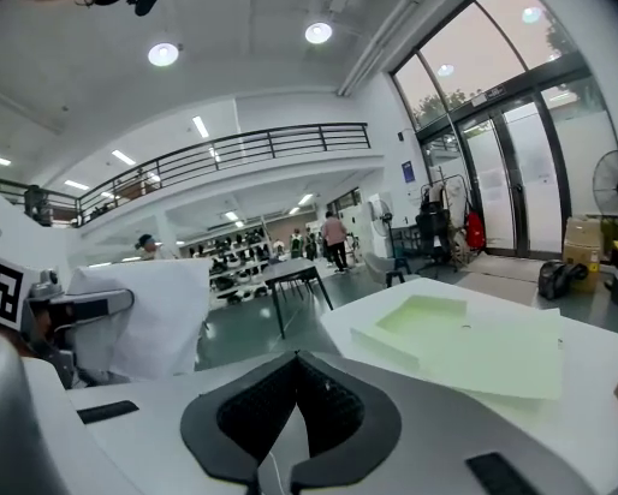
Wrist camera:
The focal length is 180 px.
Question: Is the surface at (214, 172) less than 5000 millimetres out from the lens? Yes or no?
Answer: yes

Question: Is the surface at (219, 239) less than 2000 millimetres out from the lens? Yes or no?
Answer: no

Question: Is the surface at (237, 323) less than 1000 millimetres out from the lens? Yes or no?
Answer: no

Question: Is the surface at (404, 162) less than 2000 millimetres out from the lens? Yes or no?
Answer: no

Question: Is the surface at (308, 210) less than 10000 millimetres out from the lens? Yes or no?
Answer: yes

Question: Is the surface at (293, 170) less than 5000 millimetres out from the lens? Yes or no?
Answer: yes

